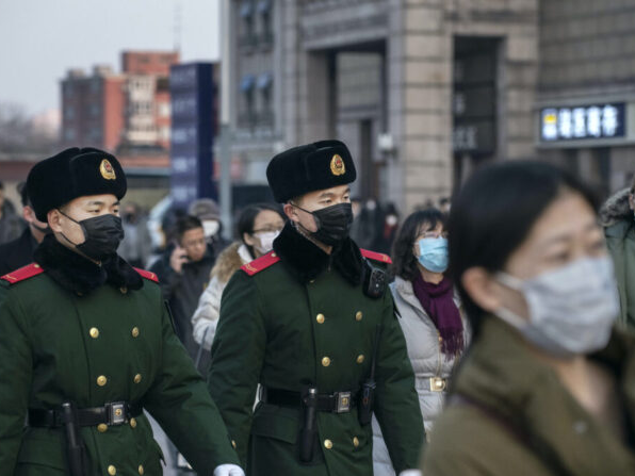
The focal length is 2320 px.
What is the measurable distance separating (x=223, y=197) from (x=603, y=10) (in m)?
15.4

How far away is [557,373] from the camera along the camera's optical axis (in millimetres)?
3864

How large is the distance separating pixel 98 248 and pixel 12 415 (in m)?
0.79

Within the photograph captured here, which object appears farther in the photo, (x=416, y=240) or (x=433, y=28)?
(x=433, y=28)

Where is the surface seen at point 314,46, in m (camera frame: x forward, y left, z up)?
(59.22, 0.07, 4.89)

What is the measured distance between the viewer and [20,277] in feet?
25.3

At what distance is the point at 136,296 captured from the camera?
8019mm

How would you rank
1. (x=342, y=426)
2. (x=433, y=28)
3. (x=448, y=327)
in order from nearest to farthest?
(x=342, y=426), (x=448, y=327), (x=433, y=28)

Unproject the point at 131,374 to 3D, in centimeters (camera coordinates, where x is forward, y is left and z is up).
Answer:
(778, 62, -46)

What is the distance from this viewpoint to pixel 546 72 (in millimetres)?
54665

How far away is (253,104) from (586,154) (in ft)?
71.9

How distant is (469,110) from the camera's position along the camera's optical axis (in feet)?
187

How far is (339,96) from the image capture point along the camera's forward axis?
66747mm

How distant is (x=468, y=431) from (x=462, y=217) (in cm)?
41

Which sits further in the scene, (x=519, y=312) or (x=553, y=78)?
(x=553, y=78)

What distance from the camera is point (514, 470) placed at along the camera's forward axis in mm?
3653

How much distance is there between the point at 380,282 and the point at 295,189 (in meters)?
0.51

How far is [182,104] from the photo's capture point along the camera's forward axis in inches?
1666

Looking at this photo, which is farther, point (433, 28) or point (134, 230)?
point (433, 28)

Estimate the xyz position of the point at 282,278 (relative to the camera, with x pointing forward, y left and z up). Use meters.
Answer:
(9.17, 0.14, -0.16)

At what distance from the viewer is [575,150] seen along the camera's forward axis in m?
52.2

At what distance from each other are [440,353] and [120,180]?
3.11m

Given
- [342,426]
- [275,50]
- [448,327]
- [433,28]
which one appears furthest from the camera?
[275,50]
